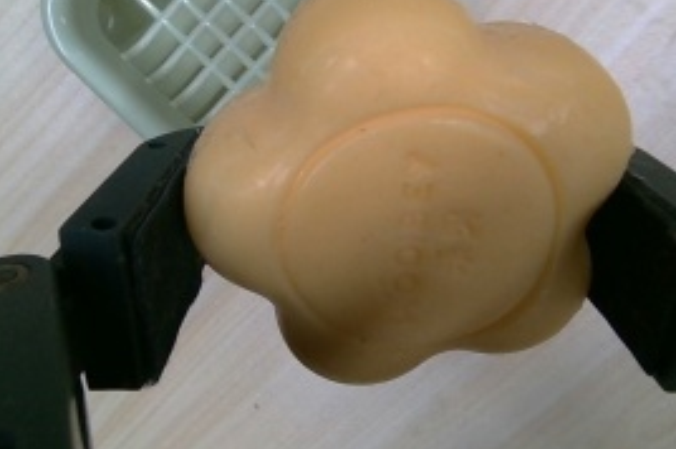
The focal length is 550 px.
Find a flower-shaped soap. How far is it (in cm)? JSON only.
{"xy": [402, 177], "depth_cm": 7.2}
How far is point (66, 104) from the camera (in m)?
0.186
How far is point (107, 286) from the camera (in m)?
0.070
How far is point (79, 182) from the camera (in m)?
0.191
